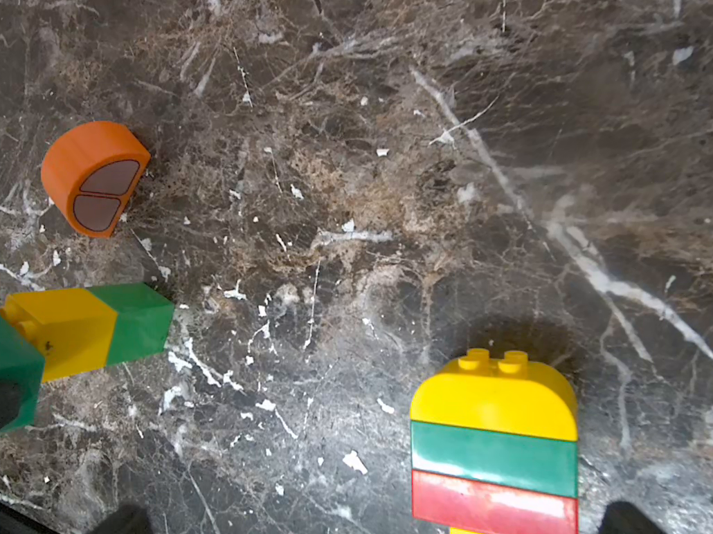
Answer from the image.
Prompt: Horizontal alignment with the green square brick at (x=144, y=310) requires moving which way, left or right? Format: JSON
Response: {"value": "left"}

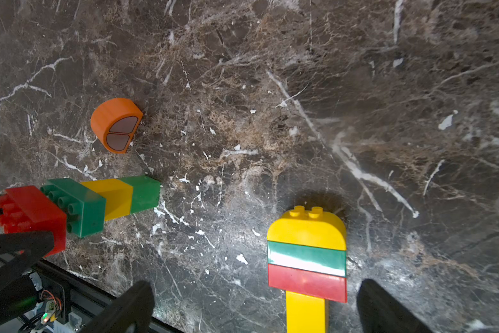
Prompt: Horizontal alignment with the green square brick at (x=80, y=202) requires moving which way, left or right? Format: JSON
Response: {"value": "left"}

